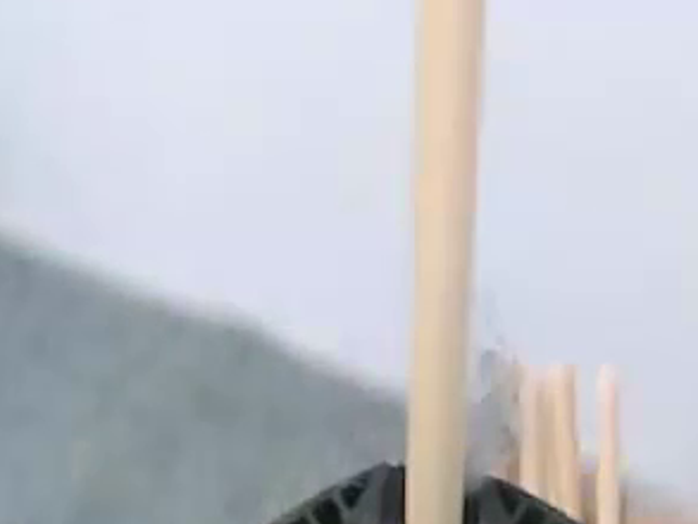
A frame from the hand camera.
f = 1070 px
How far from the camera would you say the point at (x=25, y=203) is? 23.1 inches
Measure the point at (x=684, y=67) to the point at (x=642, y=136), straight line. 1.3 inches
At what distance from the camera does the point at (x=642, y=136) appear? 15.4 inches
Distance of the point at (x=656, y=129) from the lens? 15.2 inches
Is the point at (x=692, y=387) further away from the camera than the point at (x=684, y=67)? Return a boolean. true
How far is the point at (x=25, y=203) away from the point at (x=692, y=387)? 13.9 inches
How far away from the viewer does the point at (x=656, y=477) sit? 18.6 inches
